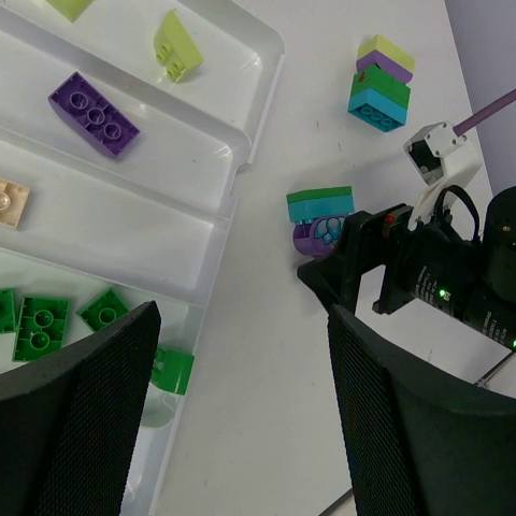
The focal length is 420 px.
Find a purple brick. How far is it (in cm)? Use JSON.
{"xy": [77, 102], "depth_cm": 32.7}
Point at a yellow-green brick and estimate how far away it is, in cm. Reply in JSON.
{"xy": [378, 43], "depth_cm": 47.7}
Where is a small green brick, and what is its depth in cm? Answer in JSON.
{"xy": [375, 80], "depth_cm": 47.2}
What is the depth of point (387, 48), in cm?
48.2
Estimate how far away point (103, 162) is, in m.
0.351
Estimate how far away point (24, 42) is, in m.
0.323
